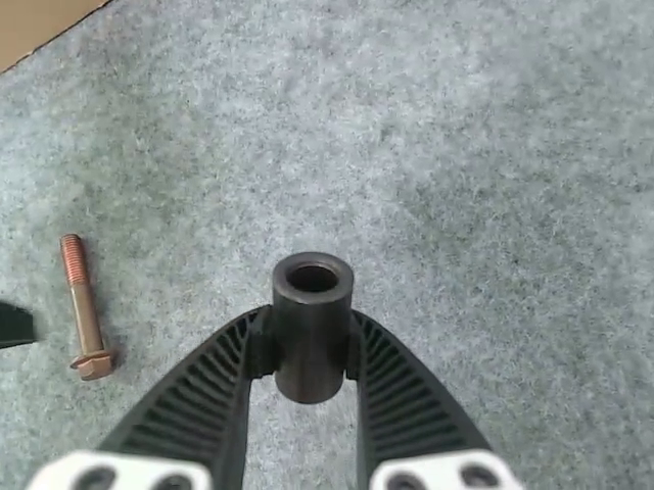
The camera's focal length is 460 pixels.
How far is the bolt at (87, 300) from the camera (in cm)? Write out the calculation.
Actual size ≈ 7.0 cm
Edge pixels: (83, 245), (95, 379)
Apparent size = √((95 − 83)² + (379 − 245)²) = 135 px
Distance = focal length × actual size / apparent size = 460 × 7.0 / 135 = 23.9 cm
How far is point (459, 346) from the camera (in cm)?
19.6
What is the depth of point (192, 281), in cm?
22.6
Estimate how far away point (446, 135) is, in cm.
21.2
